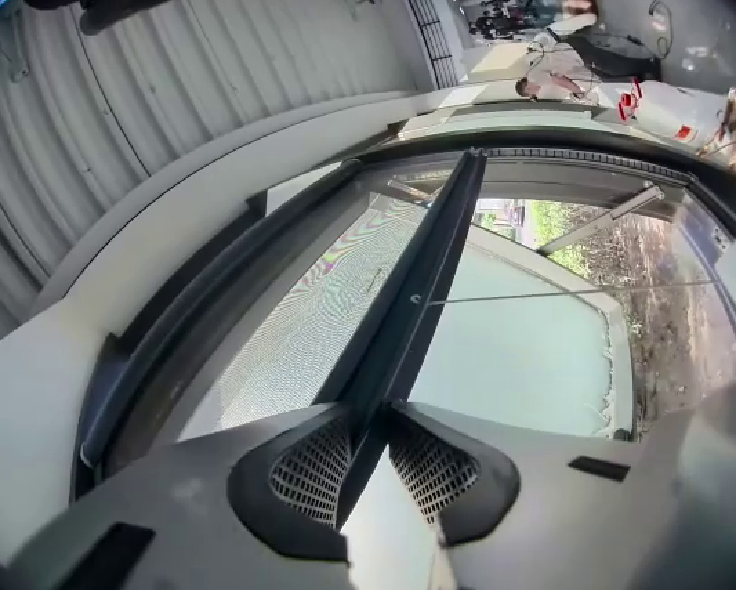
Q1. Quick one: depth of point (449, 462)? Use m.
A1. 0.062

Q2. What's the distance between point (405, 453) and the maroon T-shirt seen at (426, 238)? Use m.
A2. Not in view.

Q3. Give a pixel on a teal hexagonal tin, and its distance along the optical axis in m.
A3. Not visible.

